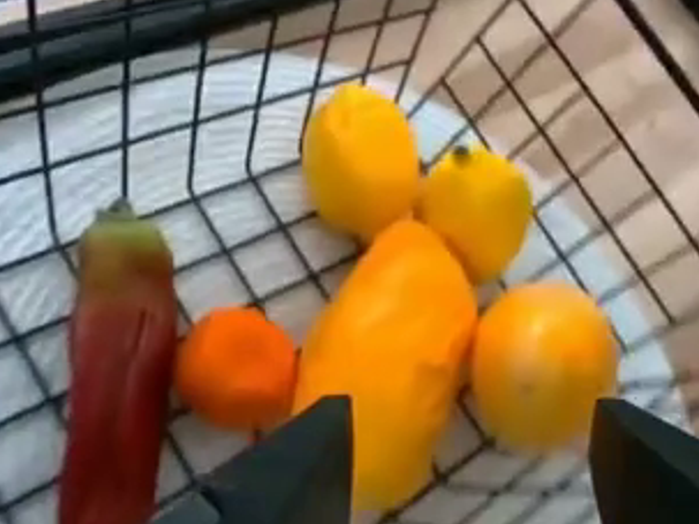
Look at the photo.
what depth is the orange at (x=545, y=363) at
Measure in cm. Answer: 27.0
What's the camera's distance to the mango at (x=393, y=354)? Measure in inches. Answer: 10.4
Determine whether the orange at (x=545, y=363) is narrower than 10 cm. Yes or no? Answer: yes
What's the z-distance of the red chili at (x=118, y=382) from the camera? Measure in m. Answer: 0.232
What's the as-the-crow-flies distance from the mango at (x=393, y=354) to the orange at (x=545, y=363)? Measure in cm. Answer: 5.5
